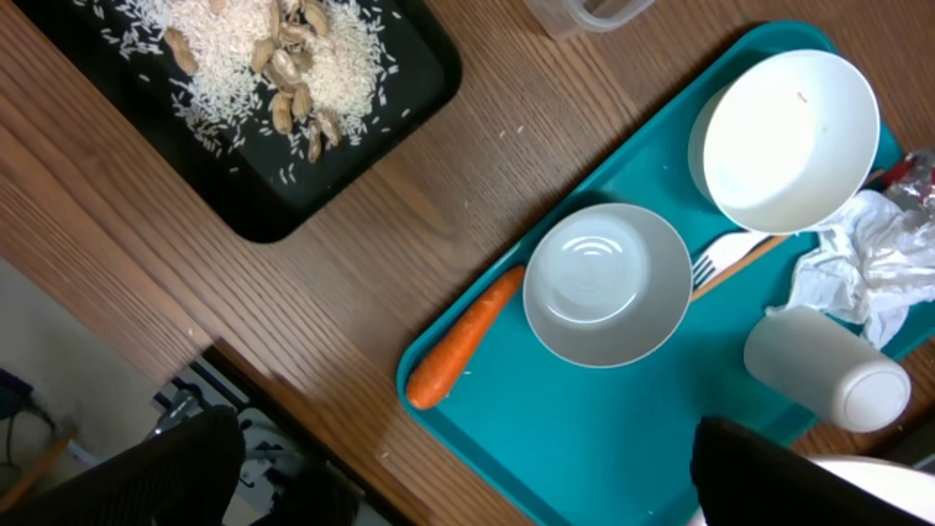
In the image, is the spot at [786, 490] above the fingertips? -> No.
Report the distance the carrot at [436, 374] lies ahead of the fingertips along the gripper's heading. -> 21.6 cm.
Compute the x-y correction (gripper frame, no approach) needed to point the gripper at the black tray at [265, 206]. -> 14.8 cm left, 4.2 cm down.
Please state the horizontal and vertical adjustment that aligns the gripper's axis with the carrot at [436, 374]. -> 2.5 cm left, 16.1 cm down.
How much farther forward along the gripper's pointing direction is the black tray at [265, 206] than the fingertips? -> 25.7 cm.
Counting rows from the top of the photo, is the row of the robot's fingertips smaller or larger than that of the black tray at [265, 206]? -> Larger.
